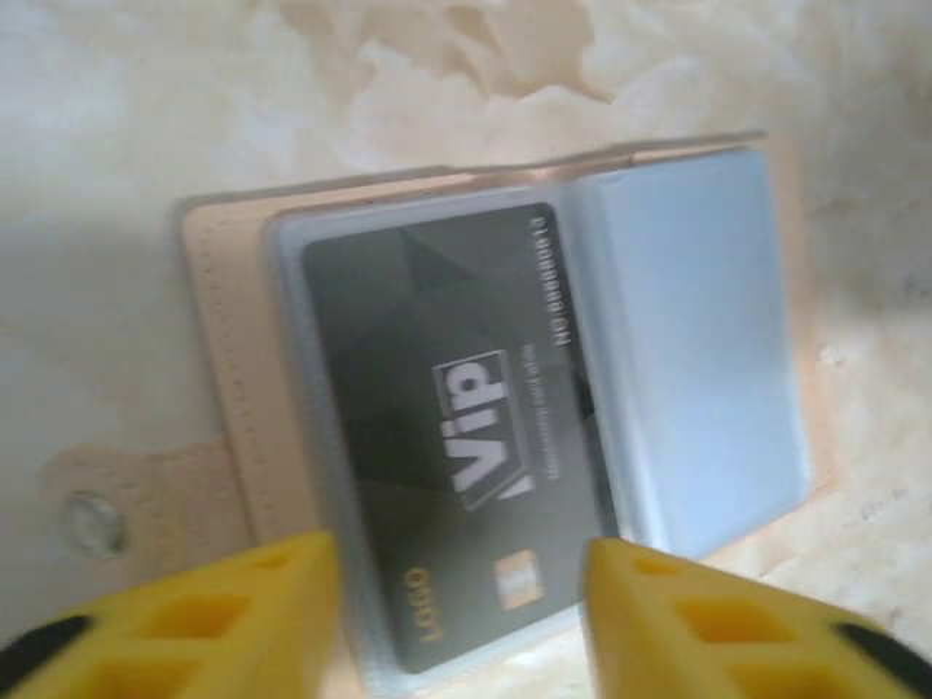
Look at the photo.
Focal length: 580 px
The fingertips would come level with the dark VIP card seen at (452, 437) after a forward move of 0.027 meters.
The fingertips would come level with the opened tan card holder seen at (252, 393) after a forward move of 0.022 meters.
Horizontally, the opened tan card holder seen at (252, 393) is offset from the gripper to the left.
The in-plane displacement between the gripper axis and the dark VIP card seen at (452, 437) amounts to 0.002 meters left and 0.006 meters up.
